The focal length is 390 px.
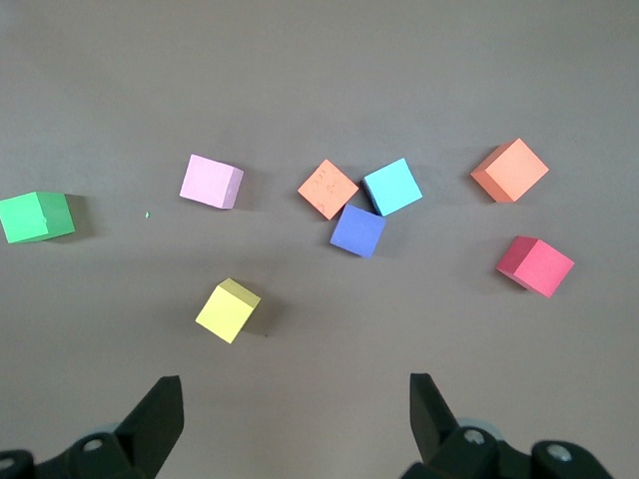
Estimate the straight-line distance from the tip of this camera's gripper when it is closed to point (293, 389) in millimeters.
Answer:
481

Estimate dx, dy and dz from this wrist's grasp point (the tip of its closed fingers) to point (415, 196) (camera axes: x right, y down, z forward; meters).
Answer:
(0.137, -0.120, 0.357)

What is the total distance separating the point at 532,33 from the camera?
1.814 feet

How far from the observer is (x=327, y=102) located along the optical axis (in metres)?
0.569

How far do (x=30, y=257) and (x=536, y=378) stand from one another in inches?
32.09

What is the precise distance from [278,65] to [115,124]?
0.261 m

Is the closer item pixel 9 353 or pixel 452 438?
pixel 452 438

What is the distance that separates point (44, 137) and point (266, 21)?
379 mm

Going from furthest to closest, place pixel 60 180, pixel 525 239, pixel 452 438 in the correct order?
pixel 60 180 > pixel 525 239 > pixel 452 438

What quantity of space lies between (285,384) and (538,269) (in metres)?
0.411

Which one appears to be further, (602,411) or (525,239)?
(602,411)

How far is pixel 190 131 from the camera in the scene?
578 mm

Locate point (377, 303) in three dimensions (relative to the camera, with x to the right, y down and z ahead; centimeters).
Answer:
(8.6, 9.7, 59.5)

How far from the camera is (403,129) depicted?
570mm

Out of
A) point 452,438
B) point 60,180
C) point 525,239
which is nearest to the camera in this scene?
point 452,438

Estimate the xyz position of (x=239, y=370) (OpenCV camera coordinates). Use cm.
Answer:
(-13.1, 20.5, 61.0)

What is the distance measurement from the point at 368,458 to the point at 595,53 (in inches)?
27.64

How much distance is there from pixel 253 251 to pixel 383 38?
0.370 m

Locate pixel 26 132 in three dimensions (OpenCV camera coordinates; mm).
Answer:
(-450, -166, 583)

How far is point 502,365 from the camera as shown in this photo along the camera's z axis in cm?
59.9

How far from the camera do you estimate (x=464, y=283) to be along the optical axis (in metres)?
0.589

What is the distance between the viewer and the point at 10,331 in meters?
0.608

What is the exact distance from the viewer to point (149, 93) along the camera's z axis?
573mm

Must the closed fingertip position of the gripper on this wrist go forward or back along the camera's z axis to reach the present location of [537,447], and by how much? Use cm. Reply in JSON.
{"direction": "back", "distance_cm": 6.5}

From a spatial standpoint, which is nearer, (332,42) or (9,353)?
(332,42)

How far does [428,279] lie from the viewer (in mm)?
590

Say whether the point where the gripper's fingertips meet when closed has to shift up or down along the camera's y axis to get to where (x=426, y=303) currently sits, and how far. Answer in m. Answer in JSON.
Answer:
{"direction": "down", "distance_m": 0.037}
